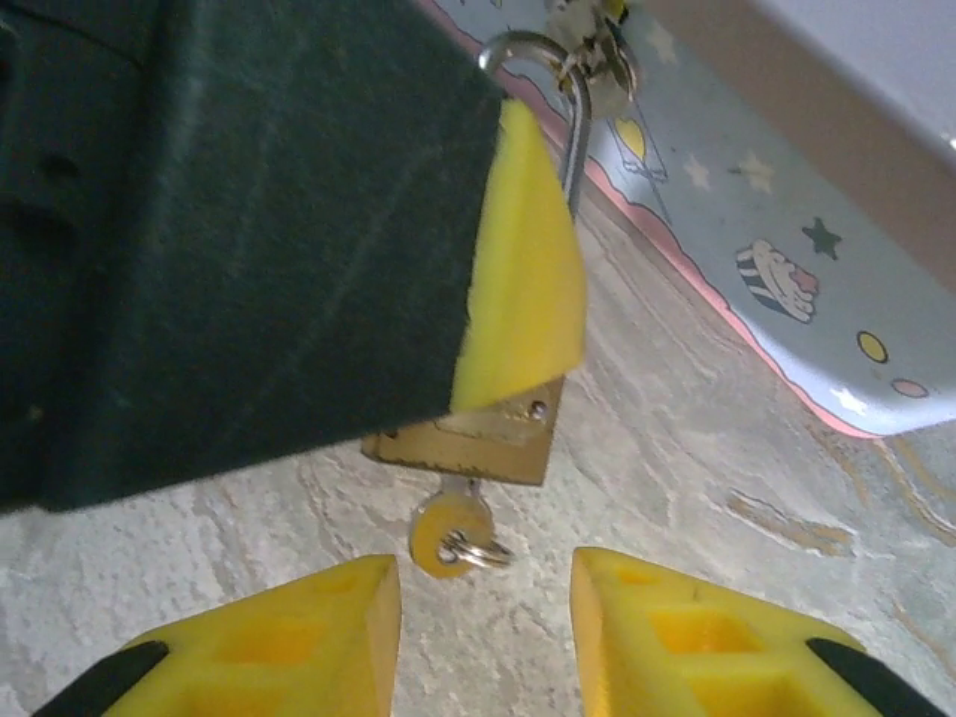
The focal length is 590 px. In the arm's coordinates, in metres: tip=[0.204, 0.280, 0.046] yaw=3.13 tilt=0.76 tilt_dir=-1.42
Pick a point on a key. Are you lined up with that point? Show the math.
Key: pixel (447, 534)
Going straight down, the gripper lands at: (510, 571)
Gap right in the picture ≈ -0.006 m
Gap up in the picture ≈ 0.007 m
Picture right, in the arm's axes = (cos(yaw), sin(yaw)) = (cos(3.13), sin(3.13)) = (-1.000, 0.012)
Picture up, in the arm's axes = (-sin(yaw), cos(yaw)) = (-0.012, -1.000)
Move = gap right * picture right + gap up * picture up = -0.006 * (-1.000, 0.012) + 0.007 * (-0.012, -1.000) = (0.006, -0.007) m
Target = tip + move = (0.204, 0.280) + (0.006, -0.007) = (0.210, 0.273) m
Distance to move = sqrt(0.006^2 + (-0.007)^2) = 0.009 m
Lined up (within 0.02 m)? 0.009 < 0.02, so yes
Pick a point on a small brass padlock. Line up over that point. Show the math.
Small brass padlock: pixel (478, 442)
Going straight down, the gripper lands at: (510, 571)
Gap right in the picture ≈ 0.001 m
Gap up in the picture ≈ 0.020 m
Picture right, in the arm's axes = (cos(yaw), sin(yaw)) = (cos(3.13), sin(3.13)) = (-1.000, 0.012)
Picture up, in the arm's axes = (-sin(yaw), cos(yaw)) = (-0.012, -1.000)
Move = gap right * picture right + gap up * picture up = 0.001 * (-1.000, 0.012) + 0.020 * (-0.012, -1.000) = (-0.001, -0.020) m
Target = tip + move = (0.204, 0.280) + (-0.001, -0.020) = (0.203, 0.260) m
Distance to move = sqrt((-0.001)^2 + (-0.020)^2) = 0.02002 m
Lined up before moving (within 0.02 m)? 0.02002 >= 0.02, so no
